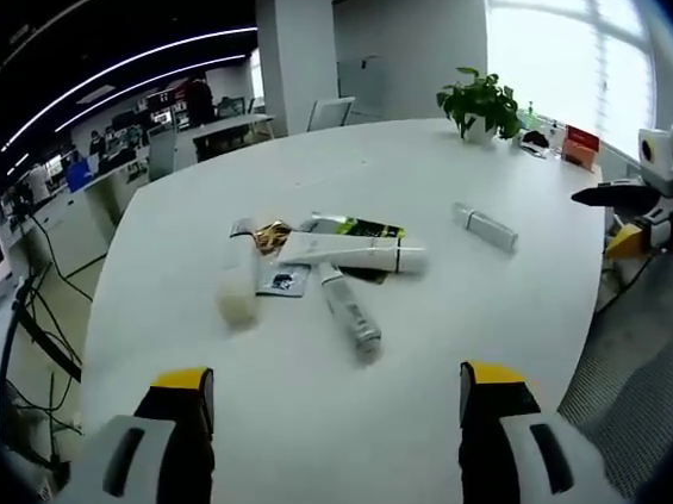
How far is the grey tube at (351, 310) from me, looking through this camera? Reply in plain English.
Roughly 232 mm from the viewpoint.
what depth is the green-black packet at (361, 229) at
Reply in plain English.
It's roughly 383 mm from the lens.
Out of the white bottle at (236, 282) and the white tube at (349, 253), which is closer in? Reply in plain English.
The white bottle, I think.
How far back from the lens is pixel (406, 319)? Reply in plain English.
Depth: 252 mm.
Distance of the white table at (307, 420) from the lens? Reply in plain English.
175 mm from the camera.
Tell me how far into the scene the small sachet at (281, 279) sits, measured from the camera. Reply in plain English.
The camera is 311 mm from the small sachet at (281, 279).
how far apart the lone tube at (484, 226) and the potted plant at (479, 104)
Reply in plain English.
Around 716 mm, point to point.
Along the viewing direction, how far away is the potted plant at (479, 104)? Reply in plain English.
That's 722 mm.
